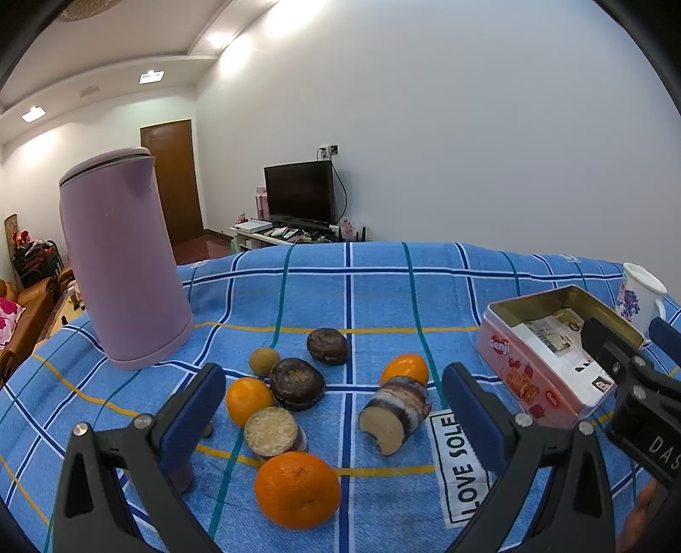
Prompt: To have a horizontal scan of the image reach the dark round fruit at column 327, row 346 before the tall lilac kettle, should it begin at the left or right edge?
Response: Right.

Prompt: Splitting the picture with one vertical line so the tall lilac kettle and the dark round fruit at column 327, row 346 land on different sides, which side gets the dark round fruit at column 327, row 346: right or left?
Response: Right.

